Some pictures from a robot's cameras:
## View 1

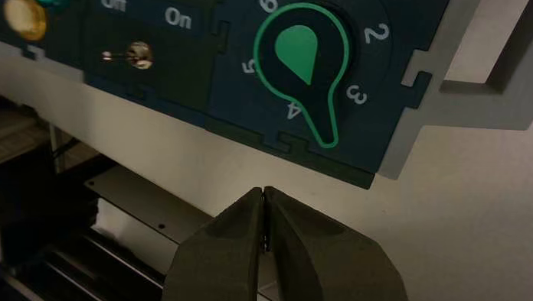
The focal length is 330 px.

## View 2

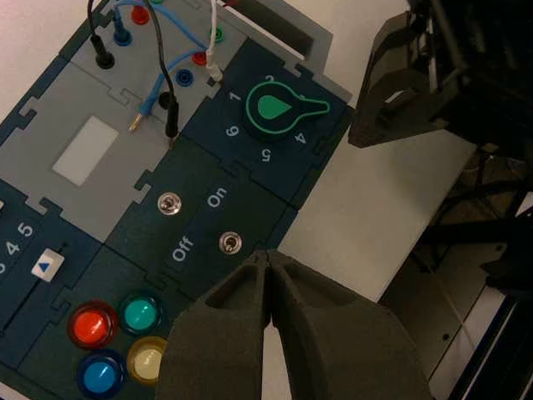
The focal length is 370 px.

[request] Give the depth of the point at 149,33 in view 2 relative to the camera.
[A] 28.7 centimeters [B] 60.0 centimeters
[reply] A
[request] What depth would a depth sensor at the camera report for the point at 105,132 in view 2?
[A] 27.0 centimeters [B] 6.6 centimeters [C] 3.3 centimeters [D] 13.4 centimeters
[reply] A
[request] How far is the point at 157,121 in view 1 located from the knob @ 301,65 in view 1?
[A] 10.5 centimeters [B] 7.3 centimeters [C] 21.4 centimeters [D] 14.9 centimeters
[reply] C
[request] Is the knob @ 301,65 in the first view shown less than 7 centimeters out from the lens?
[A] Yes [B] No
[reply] B
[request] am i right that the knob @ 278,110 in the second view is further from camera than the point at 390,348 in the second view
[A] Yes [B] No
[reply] A
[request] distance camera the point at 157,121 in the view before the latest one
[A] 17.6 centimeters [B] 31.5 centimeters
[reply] B
